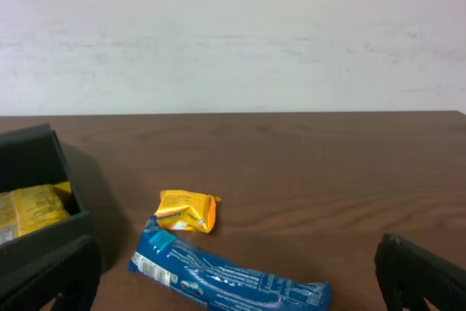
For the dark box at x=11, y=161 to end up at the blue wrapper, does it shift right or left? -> right
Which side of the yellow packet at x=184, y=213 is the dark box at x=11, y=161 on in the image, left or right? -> left
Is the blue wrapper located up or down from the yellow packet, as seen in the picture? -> down
